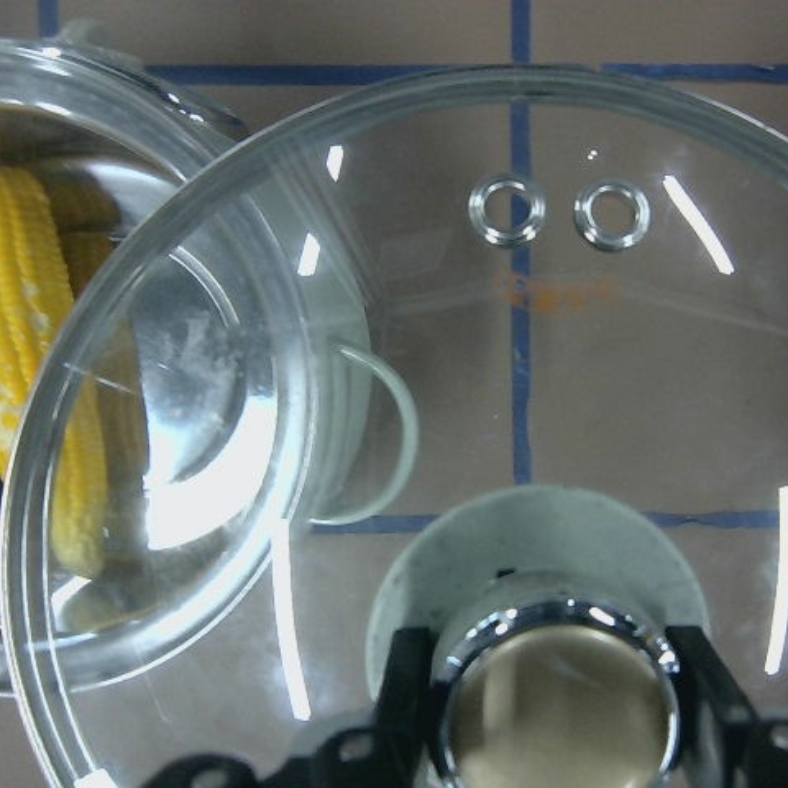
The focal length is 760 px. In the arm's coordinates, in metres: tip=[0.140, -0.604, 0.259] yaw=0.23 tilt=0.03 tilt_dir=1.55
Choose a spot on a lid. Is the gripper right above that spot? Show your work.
Lid: at (493, 353)
Spot straight below the gripper: (548, 674)
Gap right in the image ≈ -0.008 m
Gap up in the image ≈ 0.065 m
Image right, in the arm's axes = (cos(yaw), sin(yaw)) = (cos(0.23), sin(0.23)) = (0.974, 0.228)
Image up, in the arm's axes = (-sin(yaw), cos(yaw)) = (-0.228, 0.974)
Move = gap right × image right + gap up × image up = -0.008 × (0.974, 0.228) + 0.065 × (-0.228, 0.974) = (-0.023, 0.061) m
Target = tip + move = (0.140, -0.604) + (-0.023, 0.061) = (0.117, -0.543) m
Length of the move = √((-0.023)² + 0.061²) = 0.065 m
Lined up (within 0.02 m)? 0.065 ≥ 0.02, so no
